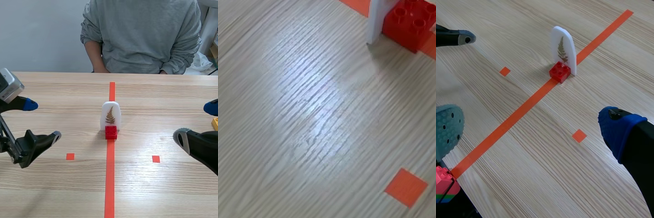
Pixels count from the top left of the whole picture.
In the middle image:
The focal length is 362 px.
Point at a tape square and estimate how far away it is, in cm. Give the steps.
Position in the image: (405, 186)
Opposite edges: (392, 179), (419, 196)
Span in pixels = √((419 − 392)² + (196 − 179)²) = 32 px
Real span ≈ 2.0 cm
Depth = focal length × real span / span in pixels = 362 × 2.0 / 32 = 22.6 cm
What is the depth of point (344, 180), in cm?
23.3
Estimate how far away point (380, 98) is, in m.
0.253
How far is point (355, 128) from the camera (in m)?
0.246
